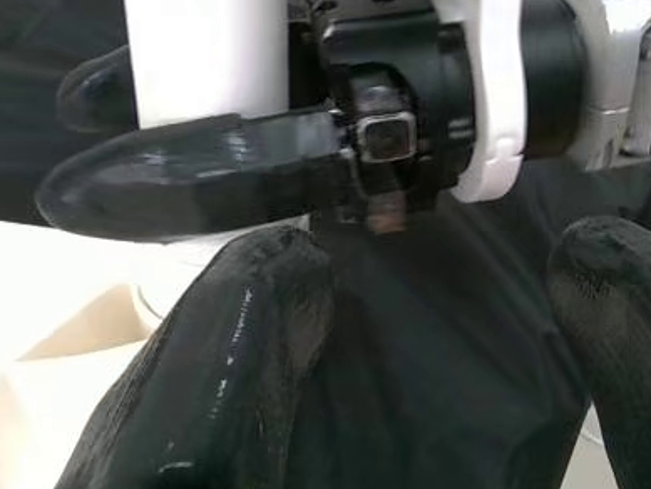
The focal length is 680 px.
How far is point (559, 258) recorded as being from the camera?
0.098 metres

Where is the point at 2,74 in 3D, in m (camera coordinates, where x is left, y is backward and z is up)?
(0.190, -0.410, 0.101)

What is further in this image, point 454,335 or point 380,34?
point 454,335

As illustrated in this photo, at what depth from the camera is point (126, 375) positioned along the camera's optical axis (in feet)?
0.231

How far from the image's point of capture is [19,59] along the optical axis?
0.424m

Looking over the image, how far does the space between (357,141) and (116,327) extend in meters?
0.107

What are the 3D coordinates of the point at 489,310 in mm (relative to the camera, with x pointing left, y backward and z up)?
(-69, -282, -27)

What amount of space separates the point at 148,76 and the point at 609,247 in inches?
4.73

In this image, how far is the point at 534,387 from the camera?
0.257 m

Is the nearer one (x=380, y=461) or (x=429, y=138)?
(x=429, y=138)

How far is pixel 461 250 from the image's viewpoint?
0.308 metres

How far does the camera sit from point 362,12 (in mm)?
160

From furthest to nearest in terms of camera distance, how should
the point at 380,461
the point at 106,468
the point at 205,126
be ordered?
the point at 380,461 > the point at 205,126 > the point at 106,468

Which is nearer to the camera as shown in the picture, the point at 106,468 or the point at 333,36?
the point at 106,468

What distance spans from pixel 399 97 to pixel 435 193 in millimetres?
29

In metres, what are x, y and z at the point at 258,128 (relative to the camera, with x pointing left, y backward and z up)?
(0.015, -0.156, 0.027)

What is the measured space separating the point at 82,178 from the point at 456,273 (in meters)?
0.182

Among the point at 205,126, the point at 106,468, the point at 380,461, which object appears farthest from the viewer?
the point at 380,461

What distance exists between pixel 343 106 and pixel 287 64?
22mm

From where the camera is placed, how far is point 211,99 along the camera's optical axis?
0.164 m

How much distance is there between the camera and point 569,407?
0.255 metres

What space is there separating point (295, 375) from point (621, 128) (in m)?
0.134

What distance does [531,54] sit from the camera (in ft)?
0.547
